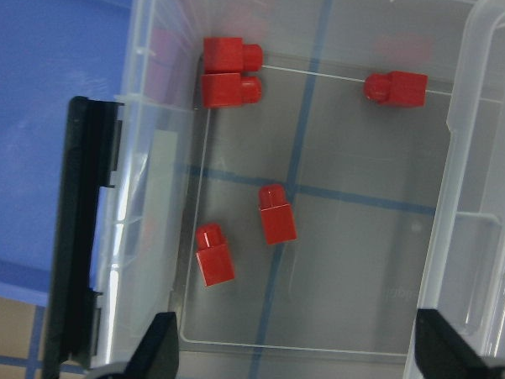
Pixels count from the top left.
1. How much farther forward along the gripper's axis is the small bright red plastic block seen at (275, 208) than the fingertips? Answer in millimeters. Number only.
222
